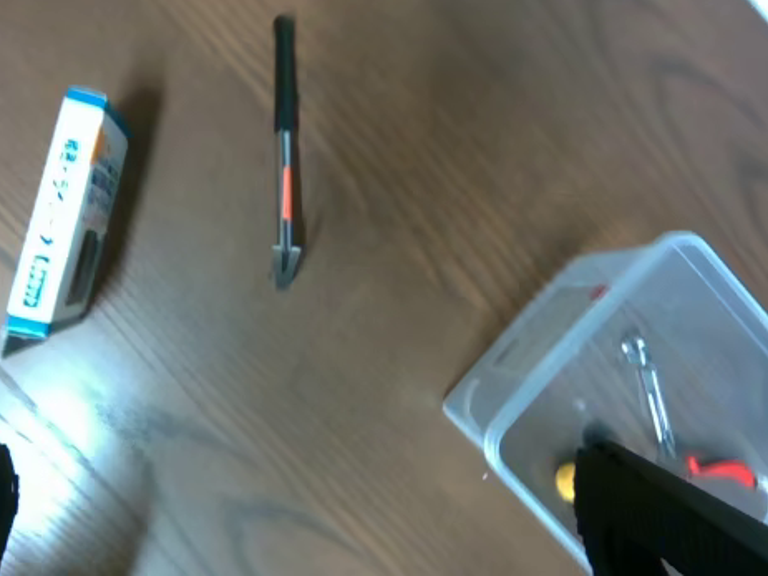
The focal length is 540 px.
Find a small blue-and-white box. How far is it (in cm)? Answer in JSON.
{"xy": [68, 219], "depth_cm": 28.3}
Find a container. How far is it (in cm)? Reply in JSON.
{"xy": [531, 337], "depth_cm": 35.1}
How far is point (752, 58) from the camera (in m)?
0.436
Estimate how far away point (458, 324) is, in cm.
39.8
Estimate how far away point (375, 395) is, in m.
0.389
